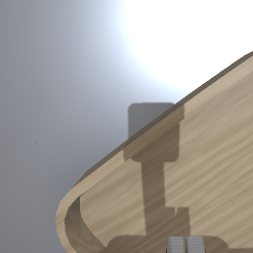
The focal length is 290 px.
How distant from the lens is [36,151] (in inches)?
8.54

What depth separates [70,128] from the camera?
0.207 meters

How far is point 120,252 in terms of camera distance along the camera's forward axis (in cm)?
21.9

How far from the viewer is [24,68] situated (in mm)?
205

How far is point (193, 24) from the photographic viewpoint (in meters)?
0.177

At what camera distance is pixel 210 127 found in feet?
0.606

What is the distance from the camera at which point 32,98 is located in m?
0.209

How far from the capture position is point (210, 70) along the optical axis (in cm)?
18.0
